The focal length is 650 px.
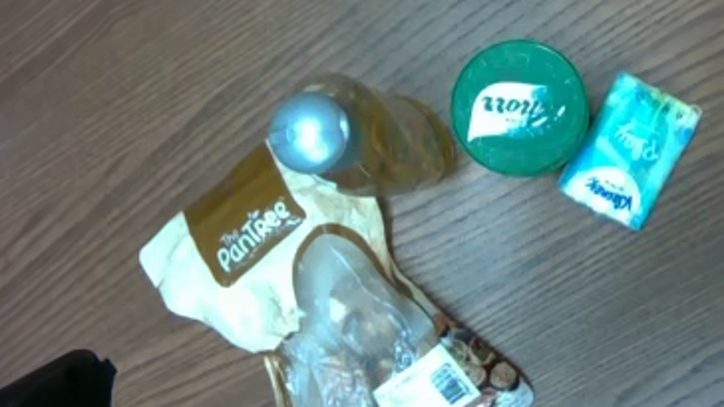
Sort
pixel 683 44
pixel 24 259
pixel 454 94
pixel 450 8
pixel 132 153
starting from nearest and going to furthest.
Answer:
pixel 454 94 → pixel 683 44 → pixel 450 8 → pixel 132 153 → pixel 24 259

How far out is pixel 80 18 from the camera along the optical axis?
1.531 feet

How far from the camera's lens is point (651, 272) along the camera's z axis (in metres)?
0.36

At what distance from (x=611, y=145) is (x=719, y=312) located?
11.6 centimetres

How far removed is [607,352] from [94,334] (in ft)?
1.12

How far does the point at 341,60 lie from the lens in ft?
1.34

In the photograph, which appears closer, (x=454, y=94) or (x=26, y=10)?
(x=454, y=94)

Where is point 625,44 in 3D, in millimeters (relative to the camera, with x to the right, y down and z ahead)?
(153, -92, 353)

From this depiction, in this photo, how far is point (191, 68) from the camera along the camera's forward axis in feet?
1.45

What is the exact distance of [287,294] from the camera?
396 millimetres

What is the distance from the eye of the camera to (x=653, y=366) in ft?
1.19

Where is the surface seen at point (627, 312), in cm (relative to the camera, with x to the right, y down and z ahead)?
(15.5, 6.4, 36.4)

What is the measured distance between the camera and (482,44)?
380 mm

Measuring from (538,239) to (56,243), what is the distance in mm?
332

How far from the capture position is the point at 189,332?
454mm

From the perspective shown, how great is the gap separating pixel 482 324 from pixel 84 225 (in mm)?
281

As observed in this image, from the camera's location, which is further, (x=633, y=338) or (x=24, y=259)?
(x=24, y=259)

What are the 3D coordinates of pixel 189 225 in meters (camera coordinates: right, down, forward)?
(-0.103, 0.012, 0.415)

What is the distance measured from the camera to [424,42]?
391 mm

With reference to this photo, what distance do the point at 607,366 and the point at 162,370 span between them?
11.45 inches

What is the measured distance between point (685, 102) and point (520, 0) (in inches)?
4.47

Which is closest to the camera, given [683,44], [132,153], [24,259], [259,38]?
[683,44]

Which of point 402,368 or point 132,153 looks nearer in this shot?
point 402,368
